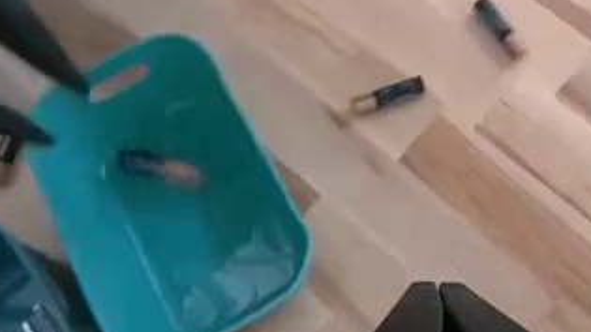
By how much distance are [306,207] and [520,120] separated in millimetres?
134

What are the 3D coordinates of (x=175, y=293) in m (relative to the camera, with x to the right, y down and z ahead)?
(-0.066, 0.072, 0.349)

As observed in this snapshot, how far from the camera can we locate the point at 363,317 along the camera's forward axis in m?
0.327

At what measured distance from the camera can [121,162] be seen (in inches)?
14.62

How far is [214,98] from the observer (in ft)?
1.176

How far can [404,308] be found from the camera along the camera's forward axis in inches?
3.49

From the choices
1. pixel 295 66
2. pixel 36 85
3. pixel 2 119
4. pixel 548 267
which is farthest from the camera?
pixel 36 85

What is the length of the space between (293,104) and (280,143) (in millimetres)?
26

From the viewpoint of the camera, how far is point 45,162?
314 millimetres

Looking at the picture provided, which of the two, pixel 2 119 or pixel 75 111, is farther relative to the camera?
pixel 75 111

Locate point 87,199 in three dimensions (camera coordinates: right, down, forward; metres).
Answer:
(-0.108, 0.019, 0.338)

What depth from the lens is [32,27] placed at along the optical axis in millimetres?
267

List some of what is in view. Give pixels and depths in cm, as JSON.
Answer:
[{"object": "battery", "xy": [389, 94], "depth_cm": 35.8}]

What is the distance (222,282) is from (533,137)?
0.196 metres

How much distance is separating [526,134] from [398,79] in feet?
0.270

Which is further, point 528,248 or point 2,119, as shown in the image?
point 528,248

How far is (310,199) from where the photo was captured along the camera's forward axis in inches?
13.90

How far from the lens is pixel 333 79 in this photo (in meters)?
0.373
